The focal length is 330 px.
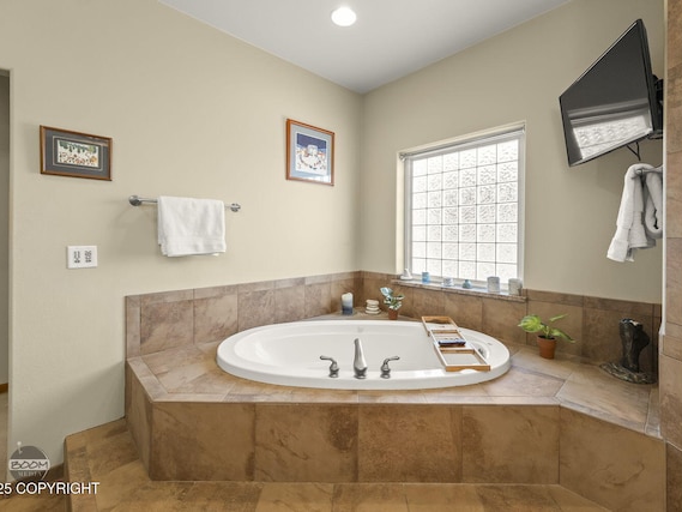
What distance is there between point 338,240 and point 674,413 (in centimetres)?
243

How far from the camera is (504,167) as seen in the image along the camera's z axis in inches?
94.3

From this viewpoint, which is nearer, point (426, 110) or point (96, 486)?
point (96, 486)

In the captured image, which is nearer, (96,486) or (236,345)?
(96,486)

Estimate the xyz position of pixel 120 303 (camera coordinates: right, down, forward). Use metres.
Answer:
(-1.27, 0.28, 1.97)

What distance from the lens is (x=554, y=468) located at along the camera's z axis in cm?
141

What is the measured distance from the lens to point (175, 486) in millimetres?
1467

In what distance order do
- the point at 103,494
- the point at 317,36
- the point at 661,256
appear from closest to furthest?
the point at 103,494 → the point at 661,256 → the point at 317,36

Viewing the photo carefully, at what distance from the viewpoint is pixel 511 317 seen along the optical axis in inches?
89.3

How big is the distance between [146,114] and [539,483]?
2786mm

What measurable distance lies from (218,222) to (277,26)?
4.51ft

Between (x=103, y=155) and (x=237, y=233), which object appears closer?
(x=103, y=155)

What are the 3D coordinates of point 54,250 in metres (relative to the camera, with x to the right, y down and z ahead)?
(-1.46, -0.03, 1.75)

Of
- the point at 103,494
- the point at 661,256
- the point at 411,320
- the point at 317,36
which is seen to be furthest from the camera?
the point at 411,320

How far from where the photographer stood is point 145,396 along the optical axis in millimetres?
1584

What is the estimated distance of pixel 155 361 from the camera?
6.44ft

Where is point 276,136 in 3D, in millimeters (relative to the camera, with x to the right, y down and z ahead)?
(-504, -942, 2634)

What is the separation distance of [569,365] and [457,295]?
2.81ft

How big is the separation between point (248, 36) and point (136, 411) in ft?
8.10

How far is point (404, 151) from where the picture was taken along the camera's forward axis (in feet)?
9.65

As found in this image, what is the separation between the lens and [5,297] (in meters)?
2.69

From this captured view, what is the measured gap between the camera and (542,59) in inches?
82.2

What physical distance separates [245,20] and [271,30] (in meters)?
0.18
